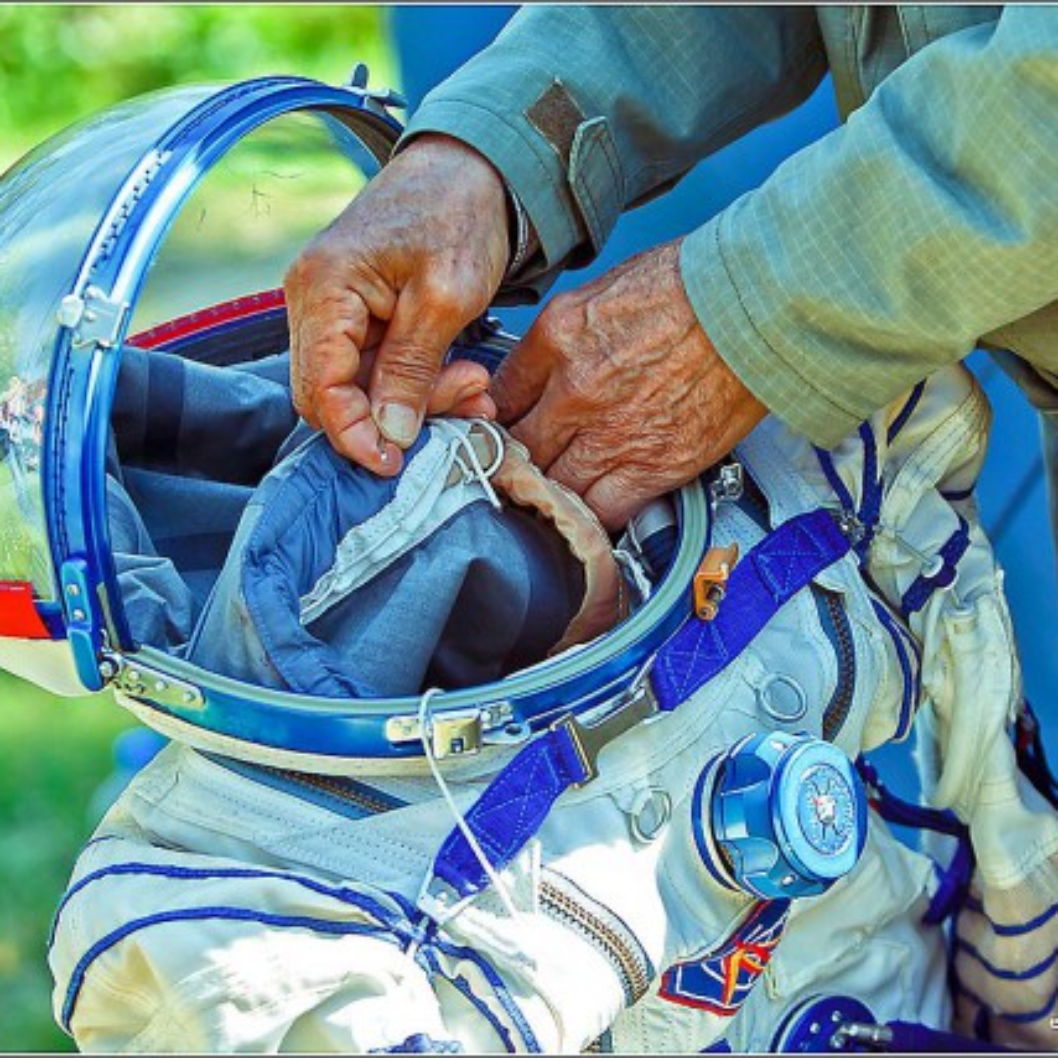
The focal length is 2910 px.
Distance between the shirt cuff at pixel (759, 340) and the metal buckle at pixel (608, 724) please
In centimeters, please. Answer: 22.1 centimeters.
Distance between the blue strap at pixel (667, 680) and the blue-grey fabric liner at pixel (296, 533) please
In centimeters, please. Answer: 19.3 centimeters.
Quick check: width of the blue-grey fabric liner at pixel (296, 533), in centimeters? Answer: 23.1 centimeters.
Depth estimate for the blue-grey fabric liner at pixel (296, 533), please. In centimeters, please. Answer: 139.8 centimeters.
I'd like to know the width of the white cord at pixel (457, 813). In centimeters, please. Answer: 0.4 centimeters.
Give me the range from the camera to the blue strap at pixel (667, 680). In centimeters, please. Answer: 137.3 centimeters.
